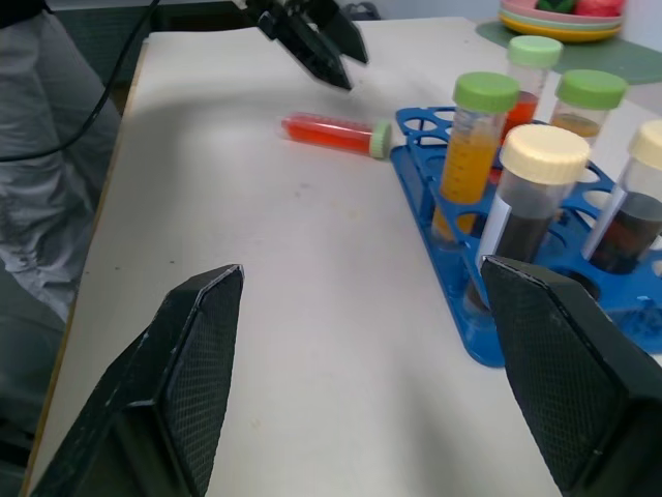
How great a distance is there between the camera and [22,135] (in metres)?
0.675

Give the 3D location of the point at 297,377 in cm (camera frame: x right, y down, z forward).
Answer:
(-1.5, 7.0, 21.9)

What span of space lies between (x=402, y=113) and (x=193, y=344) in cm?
33.5

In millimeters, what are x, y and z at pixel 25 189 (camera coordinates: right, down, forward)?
(-536, -103, 723)

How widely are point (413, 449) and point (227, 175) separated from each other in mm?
271

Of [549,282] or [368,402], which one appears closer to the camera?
[549,282]

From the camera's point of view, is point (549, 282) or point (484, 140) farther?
point (484, 140)

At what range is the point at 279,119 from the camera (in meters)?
0.450

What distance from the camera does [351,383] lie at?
217 mm

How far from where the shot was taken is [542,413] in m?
0.074

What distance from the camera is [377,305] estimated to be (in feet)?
0.845

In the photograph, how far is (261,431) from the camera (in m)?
0.197

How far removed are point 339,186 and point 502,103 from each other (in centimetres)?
15.7

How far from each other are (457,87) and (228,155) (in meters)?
0.232

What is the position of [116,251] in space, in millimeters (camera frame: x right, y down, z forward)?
(-151, 3, 295)

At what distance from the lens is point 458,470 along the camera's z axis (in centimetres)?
18.2

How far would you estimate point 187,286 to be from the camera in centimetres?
8.1

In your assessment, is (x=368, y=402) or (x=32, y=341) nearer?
(x=368, y=402)

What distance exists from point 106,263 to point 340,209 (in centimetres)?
17.7

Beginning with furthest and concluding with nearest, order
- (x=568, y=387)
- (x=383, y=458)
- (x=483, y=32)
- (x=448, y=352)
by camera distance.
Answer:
(x=483, y=32)
(x=448, y=352)
(x=383, y=458)
(x=568, y=387)

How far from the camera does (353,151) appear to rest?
393 mm

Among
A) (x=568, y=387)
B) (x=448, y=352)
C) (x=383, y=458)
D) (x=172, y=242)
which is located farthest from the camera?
(x=172, y=242)
